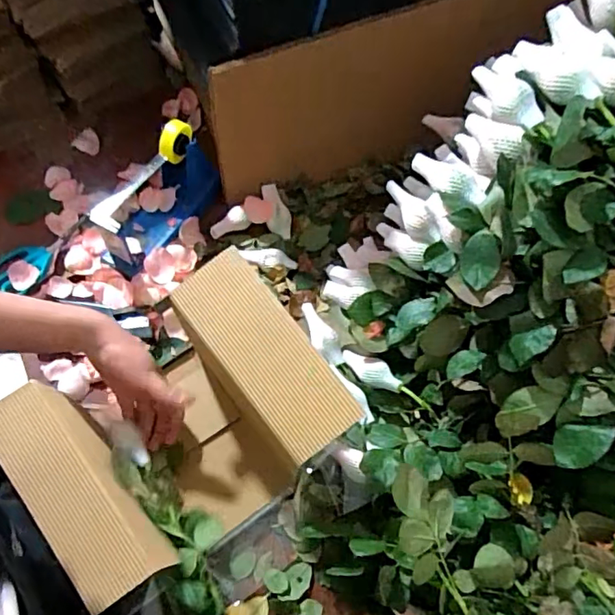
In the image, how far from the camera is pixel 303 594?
1.887 feet

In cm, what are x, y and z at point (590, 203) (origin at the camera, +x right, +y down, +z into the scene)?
(23.5, -8.2, 48.2)

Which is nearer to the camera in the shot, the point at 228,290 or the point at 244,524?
the point at 228,290

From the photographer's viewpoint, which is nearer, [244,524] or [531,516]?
[531,516]

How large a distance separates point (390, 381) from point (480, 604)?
24.7 cm

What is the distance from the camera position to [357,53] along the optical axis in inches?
27.60

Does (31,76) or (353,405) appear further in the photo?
(31,76)

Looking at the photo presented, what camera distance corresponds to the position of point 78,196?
31.13 inches

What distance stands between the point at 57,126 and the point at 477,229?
0.639 meters

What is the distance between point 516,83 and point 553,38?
9.4 centimetres

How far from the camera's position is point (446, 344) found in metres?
0.579

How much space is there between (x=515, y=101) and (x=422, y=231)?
0.456 feet

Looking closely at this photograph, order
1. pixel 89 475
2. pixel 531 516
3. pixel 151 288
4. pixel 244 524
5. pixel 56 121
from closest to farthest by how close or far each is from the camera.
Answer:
pixel 89 475
pixel 531 516
pixel 244 524
pixel 151 288
pixel 56 121

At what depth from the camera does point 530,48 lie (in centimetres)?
58.4

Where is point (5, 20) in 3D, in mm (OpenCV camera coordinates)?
(-373, -344, 697)

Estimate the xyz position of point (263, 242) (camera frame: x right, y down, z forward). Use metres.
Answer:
(-0.065, -0.085, 0.772)

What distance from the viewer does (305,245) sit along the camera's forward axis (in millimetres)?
783

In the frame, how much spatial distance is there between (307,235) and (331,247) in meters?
0.040

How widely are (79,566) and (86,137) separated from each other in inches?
25.02

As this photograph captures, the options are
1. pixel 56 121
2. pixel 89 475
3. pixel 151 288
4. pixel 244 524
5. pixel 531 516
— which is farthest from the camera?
pixel 56 121

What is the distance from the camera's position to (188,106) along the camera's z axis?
0.880m

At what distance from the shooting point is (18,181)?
2.665 feet

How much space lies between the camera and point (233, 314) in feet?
1.708
